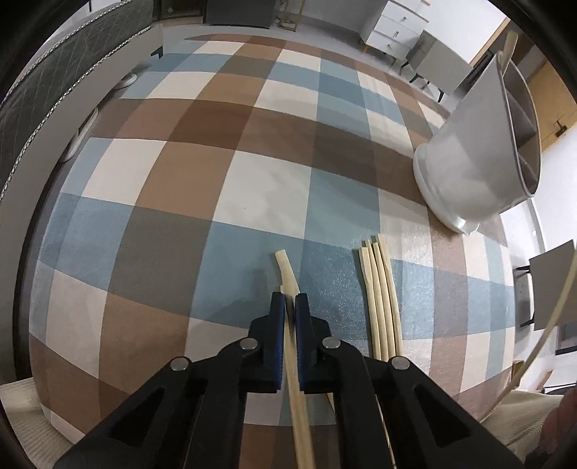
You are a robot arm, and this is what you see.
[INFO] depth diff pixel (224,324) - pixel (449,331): -0.03 meters
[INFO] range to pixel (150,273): 0.12 meters
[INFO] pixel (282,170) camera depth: 0.16 meters
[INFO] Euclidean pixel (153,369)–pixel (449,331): 0.24 meters
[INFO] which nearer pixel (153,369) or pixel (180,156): Pixel (153,369)
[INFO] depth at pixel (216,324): 0.12 meters
